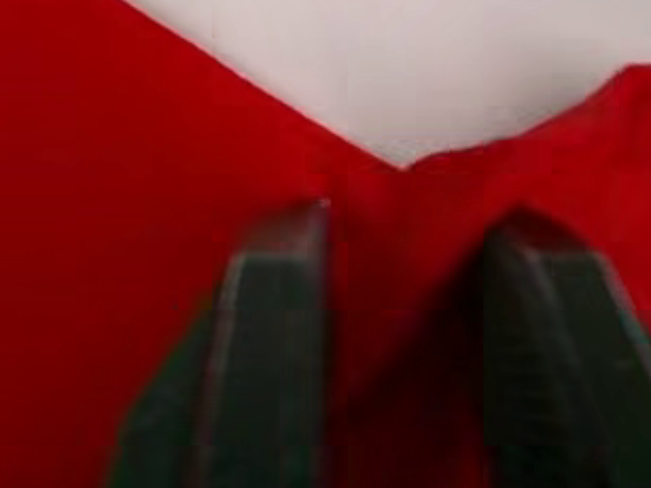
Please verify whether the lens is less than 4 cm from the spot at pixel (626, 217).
no
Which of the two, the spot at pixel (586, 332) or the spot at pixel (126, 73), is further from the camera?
spot at pixel (126, 73)
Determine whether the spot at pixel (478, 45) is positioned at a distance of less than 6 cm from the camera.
no
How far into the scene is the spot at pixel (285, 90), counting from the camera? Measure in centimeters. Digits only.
10.9
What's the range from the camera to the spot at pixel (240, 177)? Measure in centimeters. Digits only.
10.2
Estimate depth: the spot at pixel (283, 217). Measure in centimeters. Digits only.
8.8
